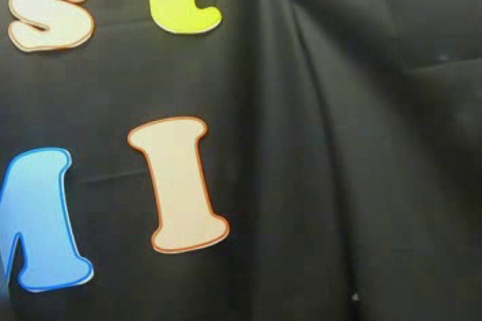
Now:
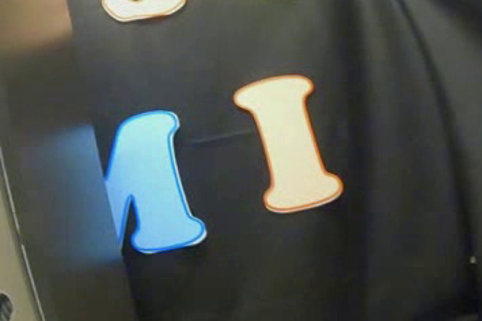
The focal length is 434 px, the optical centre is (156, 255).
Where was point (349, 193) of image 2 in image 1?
[236, 235]
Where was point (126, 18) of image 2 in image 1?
[30, 48]
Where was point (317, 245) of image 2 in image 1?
[202, 284]
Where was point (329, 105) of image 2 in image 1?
[221, 147]
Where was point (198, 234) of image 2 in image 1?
[85, 274]
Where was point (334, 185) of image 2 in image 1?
[221, 227]
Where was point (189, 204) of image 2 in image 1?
[76, 244]
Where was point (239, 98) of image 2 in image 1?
[133, 138]
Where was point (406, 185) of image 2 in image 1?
[292, 226]
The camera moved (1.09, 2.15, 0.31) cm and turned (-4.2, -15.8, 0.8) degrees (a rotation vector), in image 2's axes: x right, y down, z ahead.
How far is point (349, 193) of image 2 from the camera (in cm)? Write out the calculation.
Same point in image 1: (236, 235)
Lens distortion: too large to triangulate
Depth by eye: about 76.8 cm
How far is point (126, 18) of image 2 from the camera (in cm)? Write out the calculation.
Same point in image 1: (30, 48)
Lens distortion: too large to triangulate
Depth by eye: about 78.0 cm
